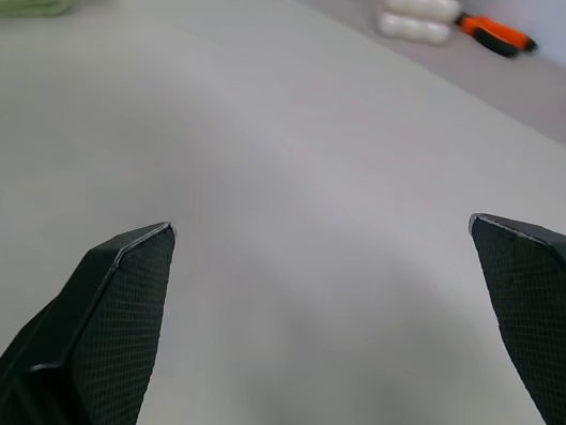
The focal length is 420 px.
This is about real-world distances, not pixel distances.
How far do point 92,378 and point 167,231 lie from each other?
0.042m

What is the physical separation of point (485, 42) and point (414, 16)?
0.351 feet

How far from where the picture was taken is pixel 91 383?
2.42 inches

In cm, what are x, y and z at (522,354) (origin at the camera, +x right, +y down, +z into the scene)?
(4.6, 2.7, 8.1)

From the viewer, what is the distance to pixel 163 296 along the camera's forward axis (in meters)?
0.095

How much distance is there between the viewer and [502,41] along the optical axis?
0.503 m

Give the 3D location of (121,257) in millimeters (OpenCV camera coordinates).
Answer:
(-28, 8, 74)

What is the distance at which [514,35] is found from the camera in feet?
1.705

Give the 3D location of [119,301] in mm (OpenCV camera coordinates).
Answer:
(-27, 15, 70)

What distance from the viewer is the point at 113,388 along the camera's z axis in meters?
0.068

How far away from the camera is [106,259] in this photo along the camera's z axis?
7.2 centimetres

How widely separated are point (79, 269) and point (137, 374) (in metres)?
0.022

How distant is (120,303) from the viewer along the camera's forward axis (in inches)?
2.79

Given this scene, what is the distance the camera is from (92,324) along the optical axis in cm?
6.2

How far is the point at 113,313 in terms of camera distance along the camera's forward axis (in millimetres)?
69
